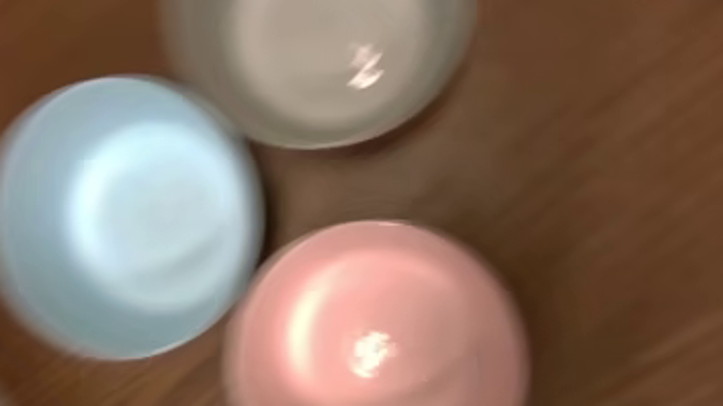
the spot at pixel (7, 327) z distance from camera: 34.6 centimetres
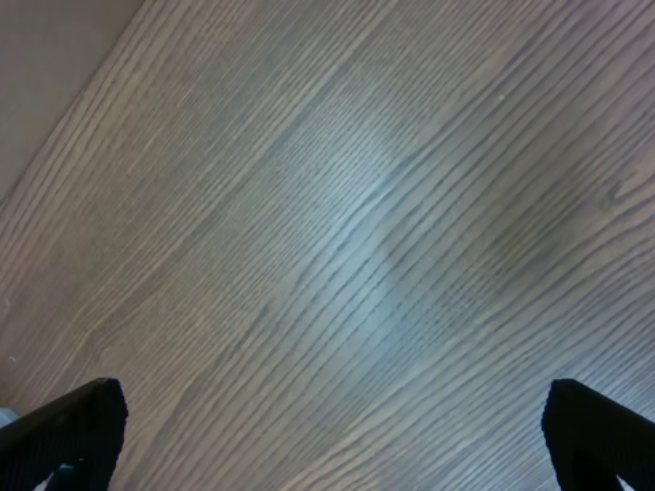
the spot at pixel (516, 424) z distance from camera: 33.2 centimetres
